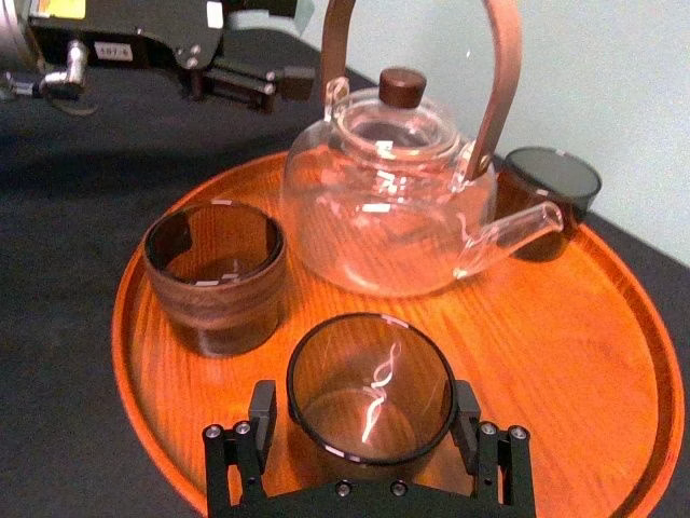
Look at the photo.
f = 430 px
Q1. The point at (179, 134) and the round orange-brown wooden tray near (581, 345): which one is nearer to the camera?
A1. the round orange-brown wooden tray near (581, 345)

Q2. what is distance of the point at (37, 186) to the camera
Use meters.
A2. 0.338 meters

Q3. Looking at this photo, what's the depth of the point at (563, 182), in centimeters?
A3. 29.2 centimeters

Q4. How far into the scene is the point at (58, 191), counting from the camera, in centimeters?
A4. 33.6 centimeters

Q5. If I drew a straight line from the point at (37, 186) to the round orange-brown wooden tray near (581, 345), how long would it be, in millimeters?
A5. 417 millimeters

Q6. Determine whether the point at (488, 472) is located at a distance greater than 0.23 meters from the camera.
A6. no

